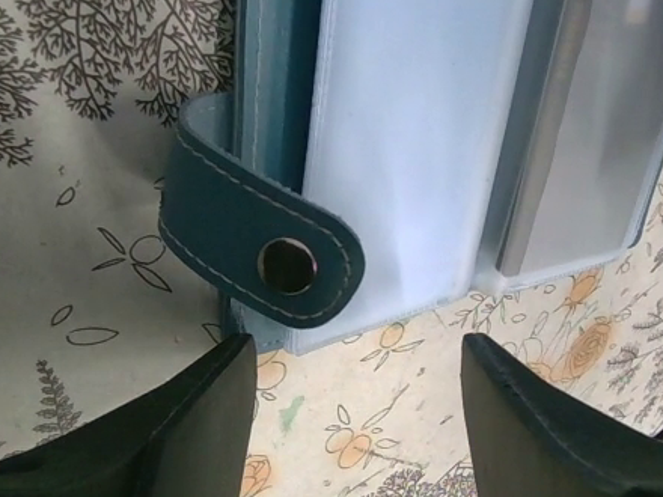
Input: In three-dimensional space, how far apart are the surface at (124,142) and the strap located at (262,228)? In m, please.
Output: The distance is about 0.034 metres.
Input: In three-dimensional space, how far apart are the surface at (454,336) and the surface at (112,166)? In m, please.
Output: The distance is about 0.121 metres.
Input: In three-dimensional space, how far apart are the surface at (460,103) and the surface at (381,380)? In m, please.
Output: The distance is about 0.088 metres.
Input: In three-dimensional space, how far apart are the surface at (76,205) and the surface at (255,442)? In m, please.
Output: The distance is about 0.084 metres.
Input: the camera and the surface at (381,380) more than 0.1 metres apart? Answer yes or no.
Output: yes
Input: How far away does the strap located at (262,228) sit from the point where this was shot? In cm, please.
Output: 10.3 centimetres.
